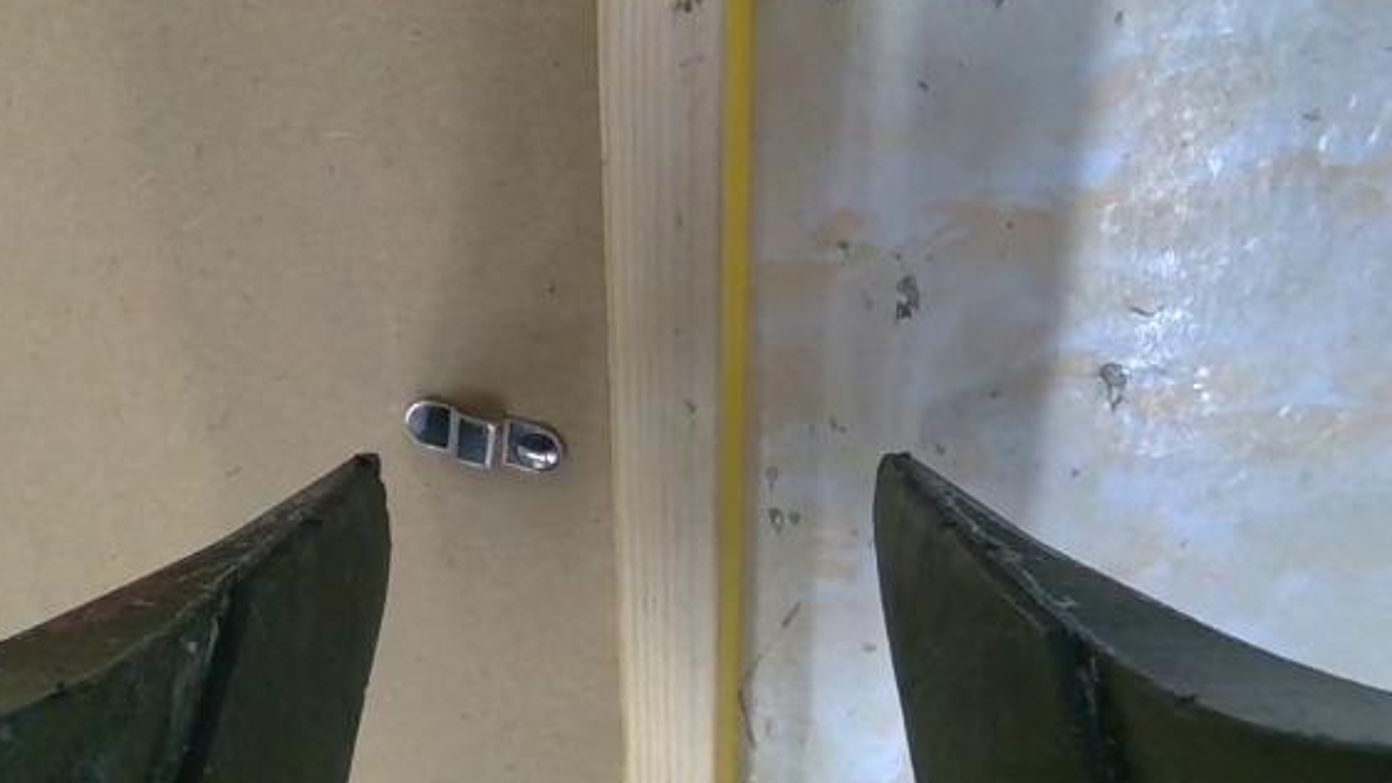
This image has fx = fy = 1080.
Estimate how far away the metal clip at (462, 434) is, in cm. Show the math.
Physical size ≈ 2.5 cm
Edge pixels: (403, 422), (563, 456)
Size in pixels = √((563 − 403)² + (456 − 422)²) = 164 px
Distance from the camera = focal length × physical size / size in pixels = 1080 × 2.5 / 164 = 16.5 cm
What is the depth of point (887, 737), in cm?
17.5
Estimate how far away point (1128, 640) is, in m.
0.085
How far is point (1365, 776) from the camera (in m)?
0.048
